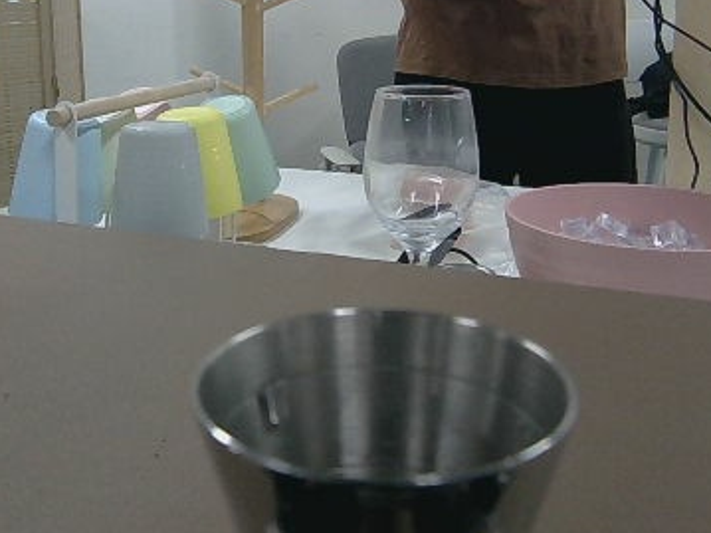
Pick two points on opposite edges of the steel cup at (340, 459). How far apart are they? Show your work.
True size: about 4.2 cm
Endpoints: (212, 459), (559, 459)
Size in the image = 559 - 212 = 347 px
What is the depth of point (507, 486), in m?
0.10
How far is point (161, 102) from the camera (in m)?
0.82
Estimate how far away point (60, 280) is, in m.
0.52
